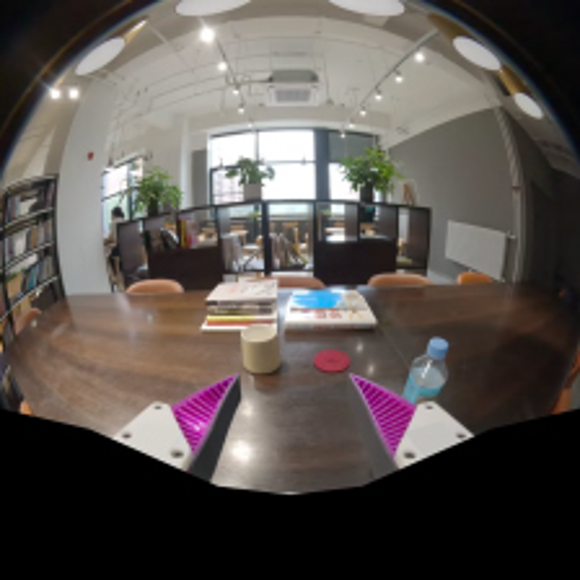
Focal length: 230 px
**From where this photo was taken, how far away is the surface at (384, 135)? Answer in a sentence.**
The depth of the surface at (384, 135) is 4.98 meters.

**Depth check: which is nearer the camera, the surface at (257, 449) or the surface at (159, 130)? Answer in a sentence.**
Comparing the surface at (257, 449) with the surface at (159, 130), the nearer to the camera is the surface at (257, 449).

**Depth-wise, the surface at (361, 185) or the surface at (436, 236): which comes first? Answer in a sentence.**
Comparing the surface at (361, 185) and the surface at (436, 236), the smaller distance from the camera belongs to the surface at (361, 185).

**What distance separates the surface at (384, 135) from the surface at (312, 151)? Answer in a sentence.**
The straight-line distance between the surface at (384, 135) and the surface at (312, 151) is 2.24 meters.

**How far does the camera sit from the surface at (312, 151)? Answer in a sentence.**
From the look of it, the surface at (312, 151) is 5.48 meters from the camera.

